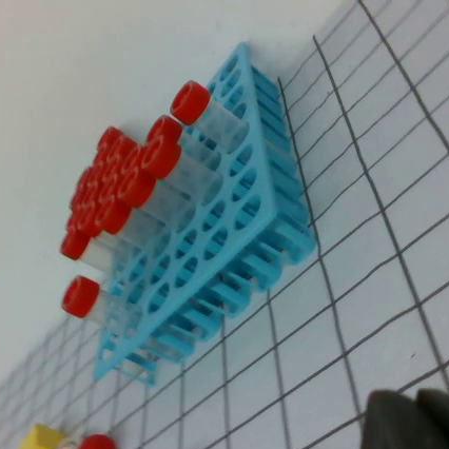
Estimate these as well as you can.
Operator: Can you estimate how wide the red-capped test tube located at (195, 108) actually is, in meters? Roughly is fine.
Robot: 0.02 meters
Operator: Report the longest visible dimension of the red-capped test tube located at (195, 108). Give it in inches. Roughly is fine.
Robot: 2 inches
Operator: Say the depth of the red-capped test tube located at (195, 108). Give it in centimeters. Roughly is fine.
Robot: 44 centimeters
